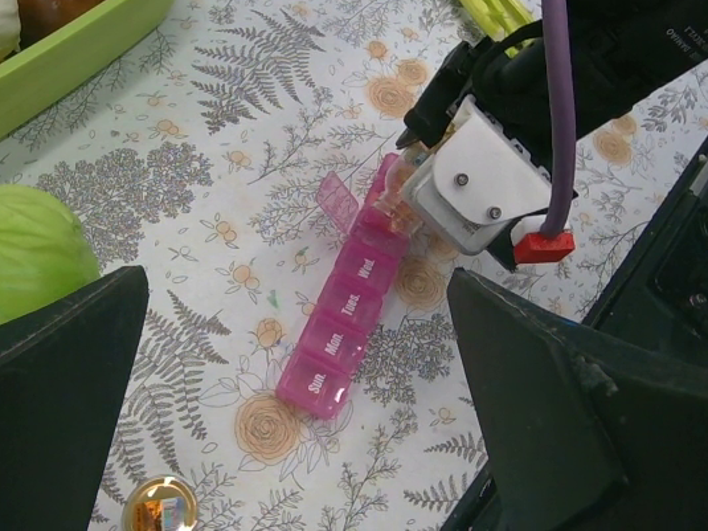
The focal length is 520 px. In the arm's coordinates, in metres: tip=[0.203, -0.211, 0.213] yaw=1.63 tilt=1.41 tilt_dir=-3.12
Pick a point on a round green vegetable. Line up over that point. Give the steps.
Round green vegetable: at (5, 252)
Spot straight below the gripper: (230, 406)
Offset right in the picture ≈ -0.115 m
Offset up in the picture ≈ 0.045 m
Picture right, in the arm's axes = (cos(yaw), sin(yaw)) = (cos(1.63), sin(1.63)) = (-0.059, 0.998)
Picture up, in the arm's axes = (-sin(yaw), cos(yaw)) = (-0.998, -0.059)
Move = offset right × picture right + offset up × picture up = -0.115 × (-0.059, 0.998) + 0.045 × (-0.998, -0.059) = (-0.038, -0.117) m
Goal = tip + move = (0.203, -0.211) + (-0.038, -0.117) = (0.165, -0.328) m
Distance to move = √((-0.038)² + (-0.117)²) = 0.123 m
Lined up already (within 0.02 m)? 0.123 ≥ 0.02, so no
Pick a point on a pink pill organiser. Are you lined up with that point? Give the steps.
Pink pill organiser: at (315, 382)
Spot straight below the gripper: (230, 406)
Offset right in the picture ≈ 0.048 m
Offset up in the picture ≈ 0.011 m
Picture right, in the arm's axes = (cos(yaw), sin(yaw)) = (cos(1.63), sin(1.63)) = (-0.059, 0.998)
Picture up, in the arm's axes = (-sin(yaw), cos(yaw)) = (-0.998, -0.059)
Move = offset right × picture right + offset up × picture up = 0.048 × (-0.059, 0.998) + 0.011 × (-0.998, -0.059) = (-0.014, 0.047) m
Goal = tip + move = (0.203, -0.211) + (-0.014, 0.047) = (0.189, -0.164) m
Distance to move = √((-0.014)² + 0.047²) = 0.049 m
Lined up (within 0.02 m)? 0.049 ≥ 0.02, so no
